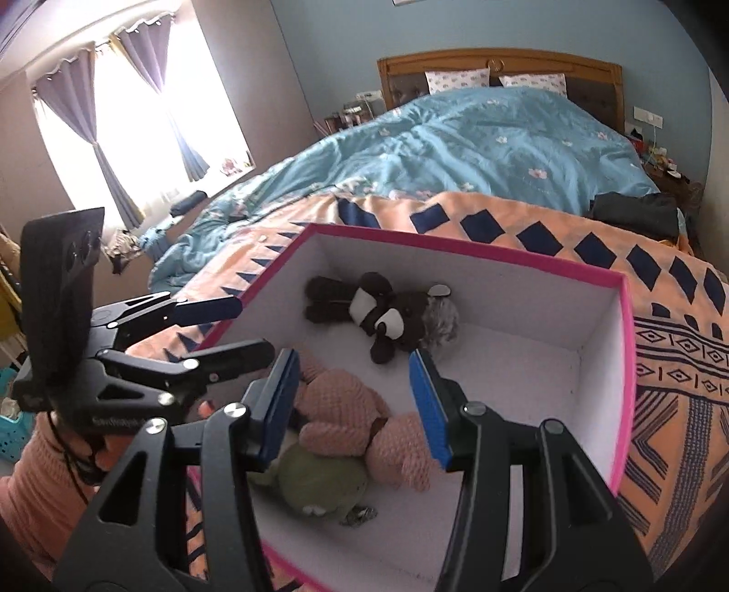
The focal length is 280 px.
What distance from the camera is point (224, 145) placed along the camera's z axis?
2104 mm

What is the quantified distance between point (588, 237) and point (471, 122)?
1.018m

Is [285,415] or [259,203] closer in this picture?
[285,415]

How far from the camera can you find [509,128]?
3.033ft

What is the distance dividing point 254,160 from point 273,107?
561 mm

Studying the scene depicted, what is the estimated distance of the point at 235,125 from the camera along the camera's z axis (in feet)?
6.478

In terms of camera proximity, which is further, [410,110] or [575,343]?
[410,110]

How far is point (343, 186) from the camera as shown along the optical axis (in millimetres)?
754

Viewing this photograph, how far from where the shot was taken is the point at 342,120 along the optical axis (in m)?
2.142

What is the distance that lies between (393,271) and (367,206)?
0.277 meters

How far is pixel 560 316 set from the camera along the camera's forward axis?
7.17 inches

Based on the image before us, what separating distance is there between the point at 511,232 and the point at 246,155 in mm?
2451

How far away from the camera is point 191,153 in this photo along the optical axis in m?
1.918

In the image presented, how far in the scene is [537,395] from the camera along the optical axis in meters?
0.188

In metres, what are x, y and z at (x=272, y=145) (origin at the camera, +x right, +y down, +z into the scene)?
(-0.740, -1.290, 2.273)

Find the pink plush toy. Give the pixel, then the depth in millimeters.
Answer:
(346,419), 178 millimeters

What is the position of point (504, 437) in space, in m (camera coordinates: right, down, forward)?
(0.041, 0.041, 0.059)

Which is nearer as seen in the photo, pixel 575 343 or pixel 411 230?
pixel 575 343
